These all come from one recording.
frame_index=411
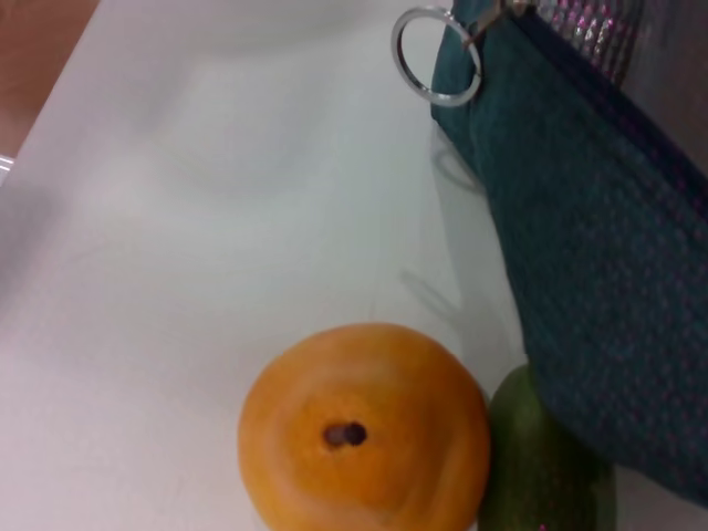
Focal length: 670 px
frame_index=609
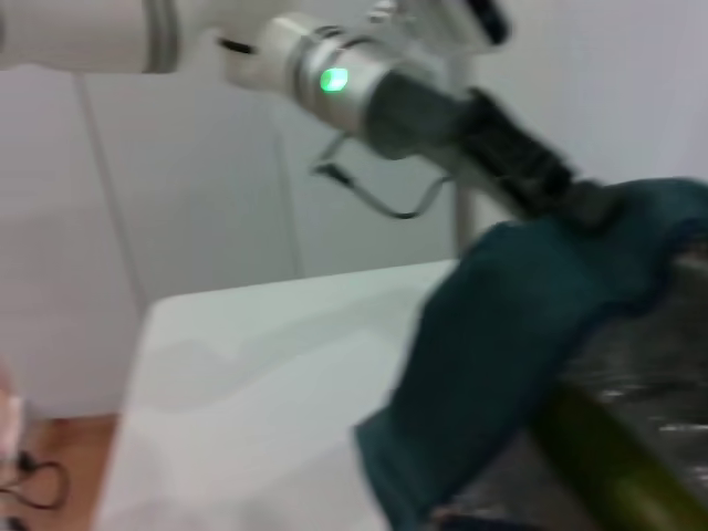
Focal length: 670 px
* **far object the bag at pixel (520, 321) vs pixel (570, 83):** Pixel (570, 83)
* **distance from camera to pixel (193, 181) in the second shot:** 147.2cm
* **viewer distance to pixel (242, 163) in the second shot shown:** 147.4cm
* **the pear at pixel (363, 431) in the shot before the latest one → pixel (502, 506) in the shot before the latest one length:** 5.4cm
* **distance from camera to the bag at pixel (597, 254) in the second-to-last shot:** 16.1cm
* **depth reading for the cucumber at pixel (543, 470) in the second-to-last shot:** 19.9cm
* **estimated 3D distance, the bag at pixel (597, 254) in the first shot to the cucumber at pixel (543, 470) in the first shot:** 7.4cm
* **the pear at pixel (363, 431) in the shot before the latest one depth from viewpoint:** 17.8cm
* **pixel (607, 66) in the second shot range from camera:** 79.2cm
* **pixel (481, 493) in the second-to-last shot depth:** 19.9cm
